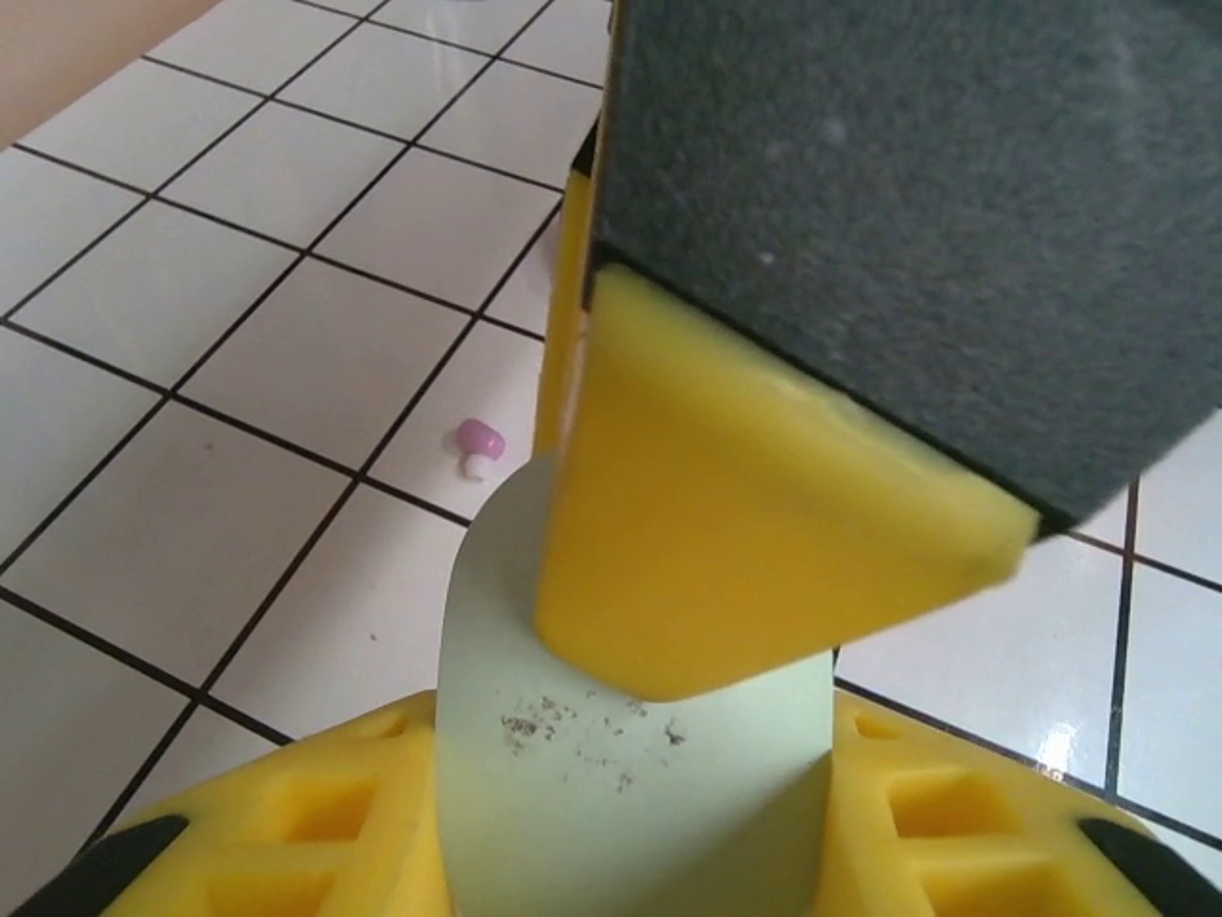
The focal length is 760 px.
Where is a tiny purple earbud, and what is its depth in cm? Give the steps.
Location: (482, 444)
Edge pixels: (462, 468), (489, 426)
Apparent span = sqrt((489 - 462)^2 + (468 - 426)^2) = 50 px
Real span ≈ 2.1 cm
Depth = focal length * real span / apparent span = 760 * 2.1 / 50 = 31.9 cm
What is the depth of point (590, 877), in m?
0.072
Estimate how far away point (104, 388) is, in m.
0.333
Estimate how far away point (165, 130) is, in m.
0.431
